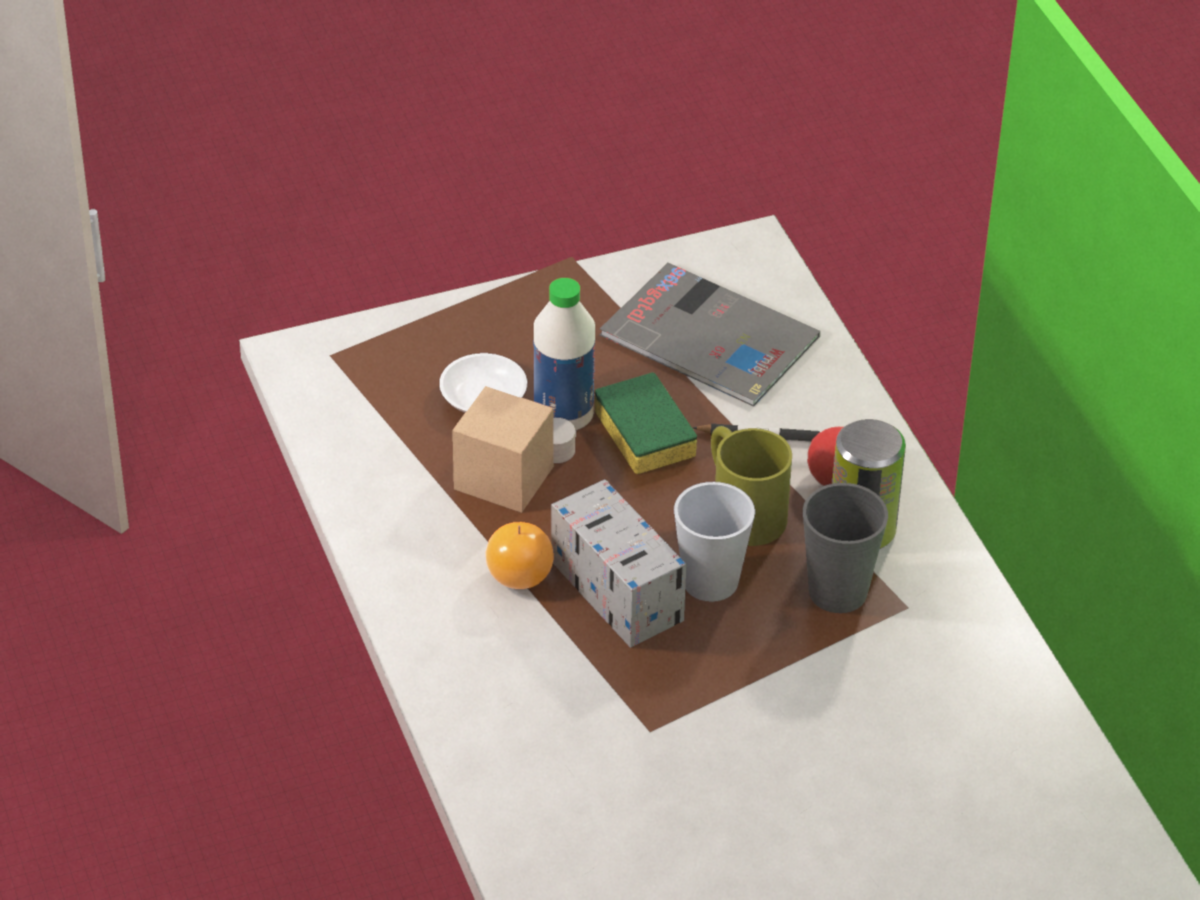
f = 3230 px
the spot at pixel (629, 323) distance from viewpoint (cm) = 334
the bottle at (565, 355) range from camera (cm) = 316
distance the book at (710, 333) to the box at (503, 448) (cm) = 33
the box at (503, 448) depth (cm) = 310
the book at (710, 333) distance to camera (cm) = 333
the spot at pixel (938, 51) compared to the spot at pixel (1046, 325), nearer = spot at pixel (1046, 325)
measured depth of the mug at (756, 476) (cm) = 316
